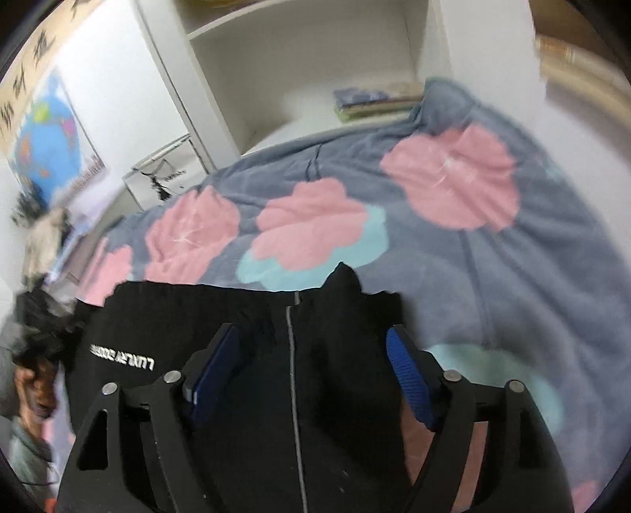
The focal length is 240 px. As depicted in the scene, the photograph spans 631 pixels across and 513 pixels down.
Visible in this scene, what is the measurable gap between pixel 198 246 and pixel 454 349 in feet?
1.537

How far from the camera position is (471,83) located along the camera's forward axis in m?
0.325

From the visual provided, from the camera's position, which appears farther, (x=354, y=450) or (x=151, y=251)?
(x=151, y=251)

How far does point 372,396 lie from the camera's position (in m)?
0.185

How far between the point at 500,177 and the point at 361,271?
0.264 metres

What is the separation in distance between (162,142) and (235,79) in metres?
0.338

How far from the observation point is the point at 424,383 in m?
0.072

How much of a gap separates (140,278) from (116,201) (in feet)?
1.794

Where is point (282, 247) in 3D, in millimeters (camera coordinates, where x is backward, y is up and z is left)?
(-382, 25, 51)

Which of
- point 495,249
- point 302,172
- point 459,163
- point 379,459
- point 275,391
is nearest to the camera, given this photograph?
point 379,459

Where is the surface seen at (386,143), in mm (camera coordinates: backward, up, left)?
(-445, 247, -149)

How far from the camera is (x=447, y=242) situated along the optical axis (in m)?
0.295

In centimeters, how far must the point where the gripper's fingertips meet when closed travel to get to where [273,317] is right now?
15.6

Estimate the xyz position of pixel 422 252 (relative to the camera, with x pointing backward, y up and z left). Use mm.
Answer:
(-300, 15, -144)

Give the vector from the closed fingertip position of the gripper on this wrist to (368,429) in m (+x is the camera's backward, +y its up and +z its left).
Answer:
(-0.042, -0.107, -0.045)

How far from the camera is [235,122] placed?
54.9 cm

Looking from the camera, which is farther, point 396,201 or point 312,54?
point 312,54

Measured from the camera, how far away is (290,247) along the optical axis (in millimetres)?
376

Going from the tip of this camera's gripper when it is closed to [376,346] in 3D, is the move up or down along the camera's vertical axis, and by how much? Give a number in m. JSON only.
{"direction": "down", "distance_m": 0.041}

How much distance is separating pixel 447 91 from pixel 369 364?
54.9 cm

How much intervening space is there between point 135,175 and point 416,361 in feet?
3.078

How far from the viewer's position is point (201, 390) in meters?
0.068

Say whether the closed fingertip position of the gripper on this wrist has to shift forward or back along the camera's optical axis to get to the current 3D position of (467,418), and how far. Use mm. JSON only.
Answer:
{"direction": "back", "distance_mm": 78}

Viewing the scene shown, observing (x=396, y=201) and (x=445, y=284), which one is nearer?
(x=445, y=284)

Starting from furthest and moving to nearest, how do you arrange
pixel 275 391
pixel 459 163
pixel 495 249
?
1. pixel 459 163
2. pixel 495 249
3. pixel 275 391

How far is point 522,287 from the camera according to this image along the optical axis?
212 mm

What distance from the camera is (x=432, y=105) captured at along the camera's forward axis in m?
0.401
